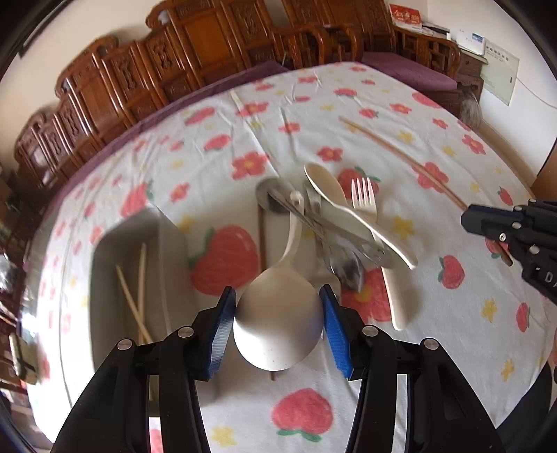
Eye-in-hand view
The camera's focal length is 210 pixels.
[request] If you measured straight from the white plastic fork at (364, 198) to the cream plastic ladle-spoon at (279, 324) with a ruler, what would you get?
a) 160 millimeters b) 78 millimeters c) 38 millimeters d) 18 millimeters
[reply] a
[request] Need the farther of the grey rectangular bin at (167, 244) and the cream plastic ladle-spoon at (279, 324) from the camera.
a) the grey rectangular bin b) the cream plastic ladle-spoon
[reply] a
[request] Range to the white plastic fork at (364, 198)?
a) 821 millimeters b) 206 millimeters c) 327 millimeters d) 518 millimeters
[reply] b
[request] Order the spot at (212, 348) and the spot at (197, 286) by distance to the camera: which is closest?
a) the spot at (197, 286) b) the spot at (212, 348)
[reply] b
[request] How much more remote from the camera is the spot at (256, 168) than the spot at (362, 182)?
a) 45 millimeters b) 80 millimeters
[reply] a
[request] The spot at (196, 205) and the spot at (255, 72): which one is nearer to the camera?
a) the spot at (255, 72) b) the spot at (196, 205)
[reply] b
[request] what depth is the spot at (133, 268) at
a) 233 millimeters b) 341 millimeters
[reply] a
